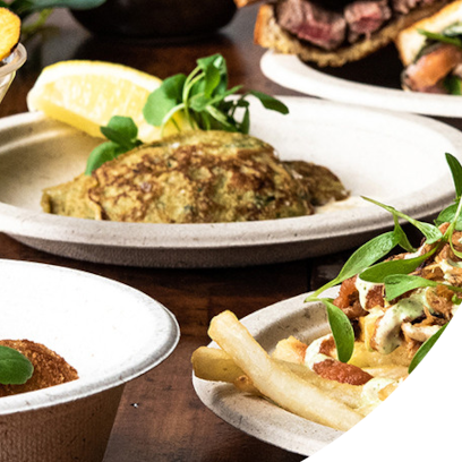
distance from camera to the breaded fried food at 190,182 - 610 mm
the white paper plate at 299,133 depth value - 708 mm
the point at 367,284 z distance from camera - 511 mm
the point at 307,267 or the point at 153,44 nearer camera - the point at 307,267
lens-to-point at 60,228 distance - 588 mm
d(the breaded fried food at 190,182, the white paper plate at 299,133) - 113 mm
